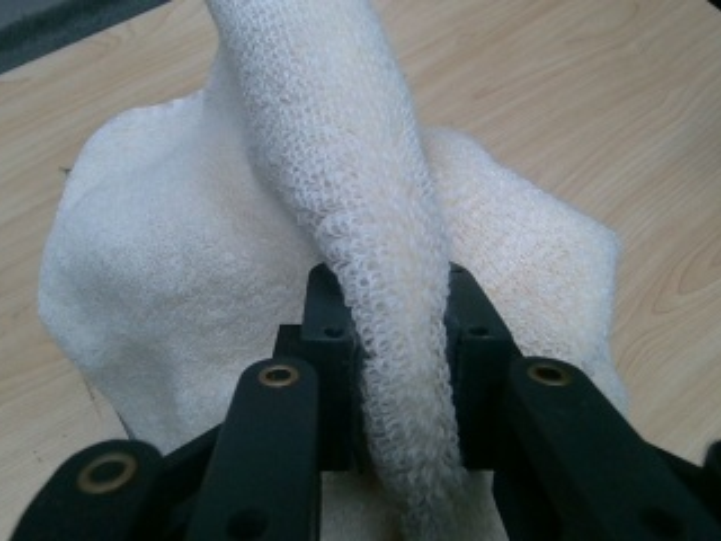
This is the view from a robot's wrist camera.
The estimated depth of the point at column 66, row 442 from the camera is 0.293 m.
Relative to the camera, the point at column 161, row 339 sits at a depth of 0.139 m.
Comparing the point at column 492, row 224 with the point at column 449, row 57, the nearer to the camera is the point at column 492, row 224.
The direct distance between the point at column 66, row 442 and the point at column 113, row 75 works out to 0.293 m.
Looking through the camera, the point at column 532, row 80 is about 0.436 m away.
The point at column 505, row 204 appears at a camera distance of 0.131 m.
